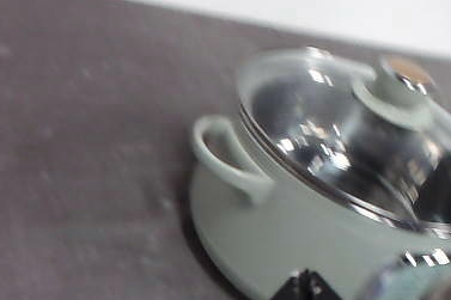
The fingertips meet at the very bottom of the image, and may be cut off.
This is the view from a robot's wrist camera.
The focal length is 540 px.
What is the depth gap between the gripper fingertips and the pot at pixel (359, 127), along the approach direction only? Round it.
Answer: 31 centimeters.
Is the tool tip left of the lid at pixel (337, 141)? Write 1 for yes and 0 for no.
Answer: 1
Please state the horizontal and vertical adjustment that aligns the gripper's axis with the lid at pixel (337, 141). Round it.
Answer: Right by 3 centimeters; down by 7 centimeters.
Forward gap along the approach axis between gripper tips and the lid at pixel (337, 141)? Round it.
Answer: 37 centimeters.
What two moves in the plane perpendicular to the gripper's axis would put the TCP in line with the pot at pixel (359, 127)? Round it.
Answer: Right by 4 centimeters; down by 4 centimeters.
